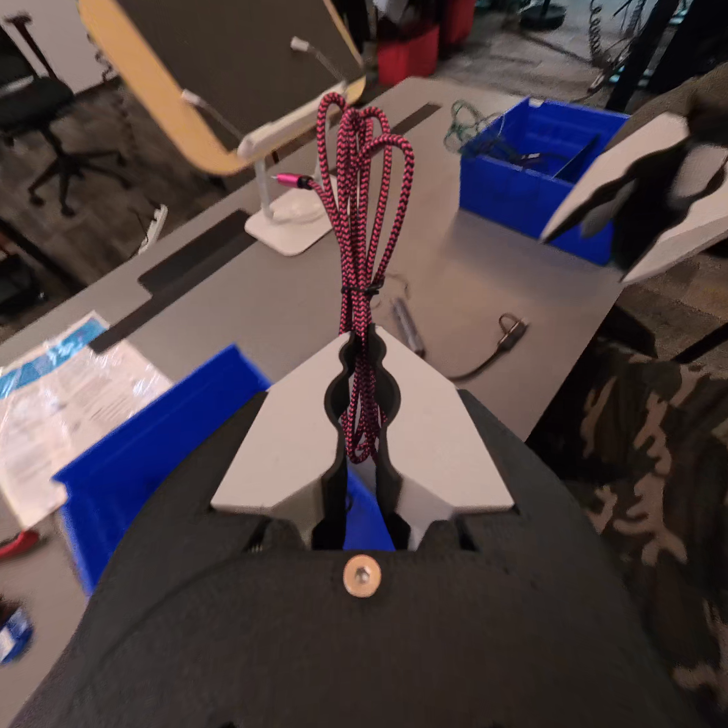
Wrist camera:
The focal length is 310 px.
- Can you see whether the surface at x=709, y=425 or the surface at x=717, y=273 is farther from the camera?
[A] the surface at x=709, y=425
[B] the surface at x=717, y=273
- [B] the surface at x=717, y=273
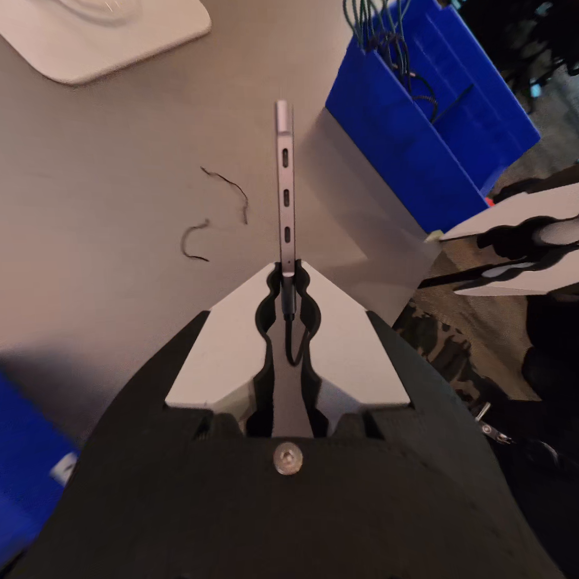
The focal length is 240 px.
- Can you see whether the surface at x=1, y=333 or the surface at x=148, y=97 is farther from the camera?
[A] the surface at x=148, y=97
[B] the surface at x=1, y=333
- [A] the surface at x=148, y=97
